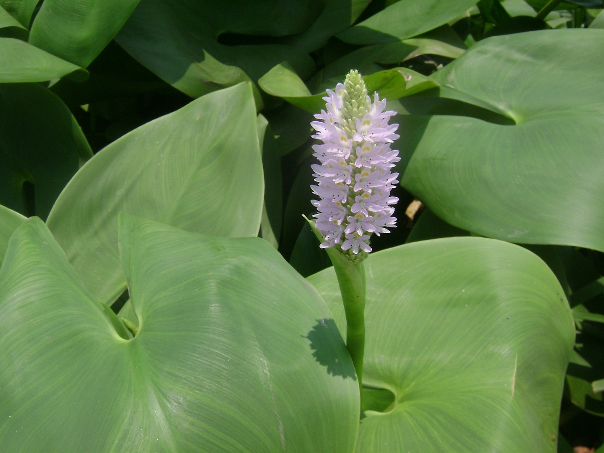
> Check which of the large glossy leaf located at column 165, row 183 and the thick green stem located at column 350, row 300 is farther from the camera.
large glossy leaf
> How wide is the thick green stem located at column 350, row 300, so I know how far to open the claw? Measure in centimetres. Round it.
1
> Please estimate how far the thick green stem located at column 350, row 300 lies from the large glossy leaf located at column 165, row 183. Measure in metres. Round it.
0.20
